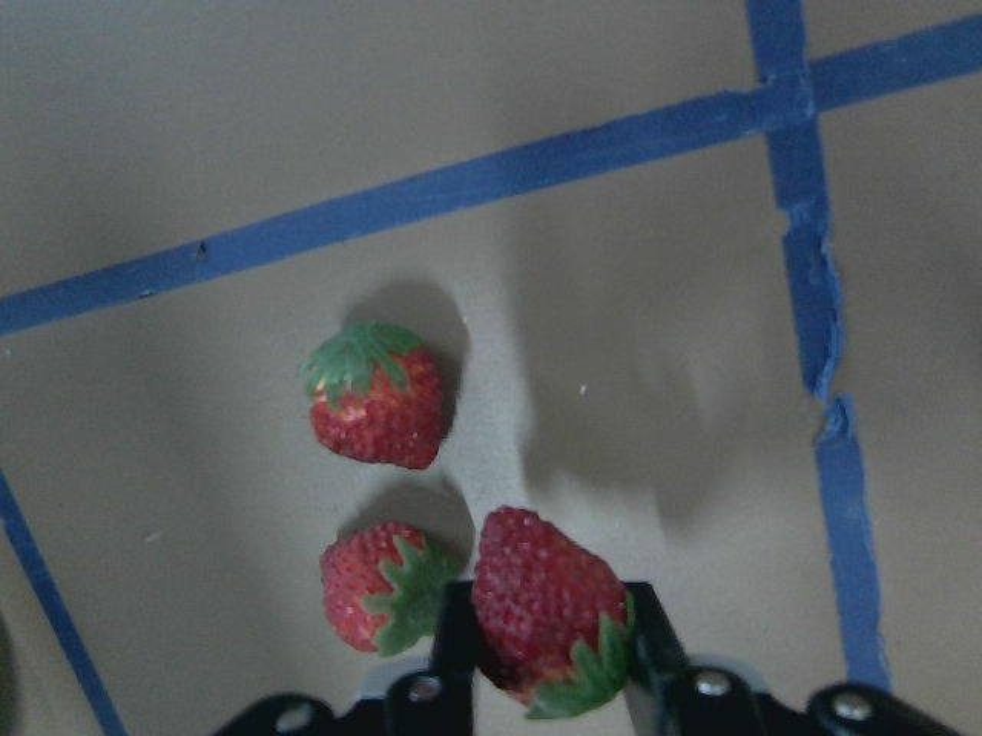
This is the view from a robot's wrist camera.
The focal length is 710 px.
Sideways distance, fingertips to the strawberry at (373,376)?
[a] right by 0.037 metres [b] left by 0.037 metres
[b] left by 0.037 metres
